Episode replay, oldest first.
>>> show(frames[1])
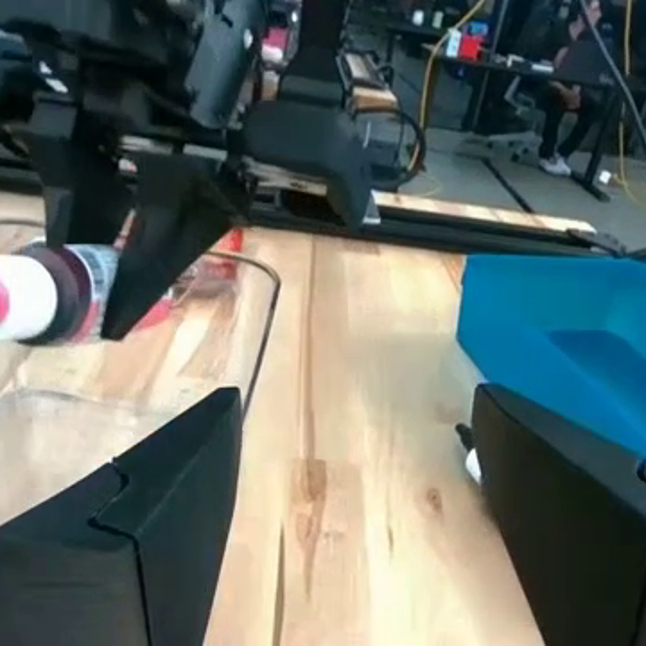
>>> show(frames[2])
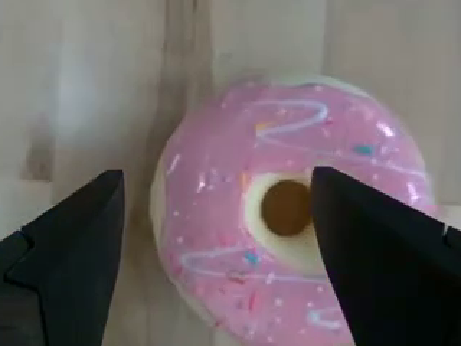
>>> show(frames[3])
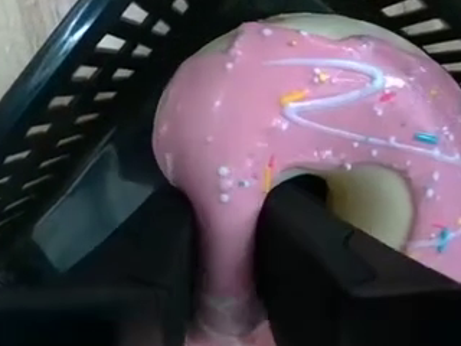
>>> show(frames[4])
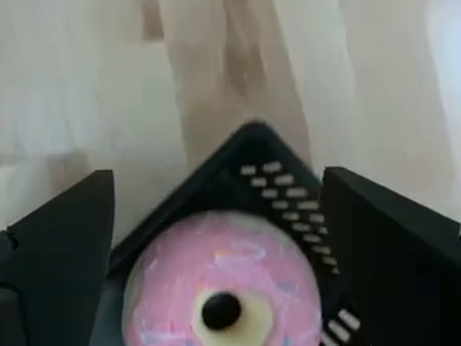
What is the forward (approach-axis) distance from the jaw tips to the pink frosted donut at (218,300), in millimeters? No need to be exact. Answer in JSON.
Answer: {"estimate_mm": 59}
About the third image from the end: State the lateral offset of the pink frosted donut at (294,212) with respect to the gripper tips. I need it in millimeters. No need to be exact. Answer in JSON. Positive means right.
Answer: {"right_mm": 22}
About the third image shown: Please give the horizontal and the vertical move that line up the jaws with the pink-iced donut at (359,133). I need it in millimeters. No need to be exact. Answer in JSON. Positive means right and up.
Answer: {"right_mm": 22, "up_mm": 22}
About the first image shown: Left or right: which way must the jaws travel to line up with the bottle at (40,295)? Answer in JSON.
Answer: {"estimate": "left"}
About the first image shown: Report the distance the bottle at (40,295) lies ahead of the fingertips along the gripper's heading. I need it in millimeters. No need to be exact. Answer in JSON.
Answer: {"estimate_mm": 76}
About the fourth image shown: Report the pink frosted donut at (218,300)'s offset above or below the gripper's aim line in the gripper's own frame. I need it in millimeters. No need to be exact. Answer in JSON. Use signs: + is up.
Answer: {"up_mm": -85}
